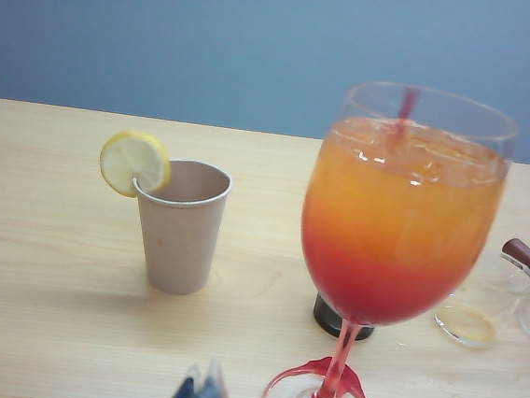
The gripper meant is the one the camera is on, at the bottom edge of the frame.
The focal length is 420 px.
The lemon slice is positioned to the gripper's left.
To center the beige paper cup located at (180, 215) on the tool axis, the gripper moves 3.5 cm to the left and 6.0 cm down.
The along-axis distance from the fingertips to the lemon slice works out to 23.9 cm.
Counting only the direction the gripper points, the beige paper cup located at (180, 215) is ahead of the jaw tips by 20.2 cm.
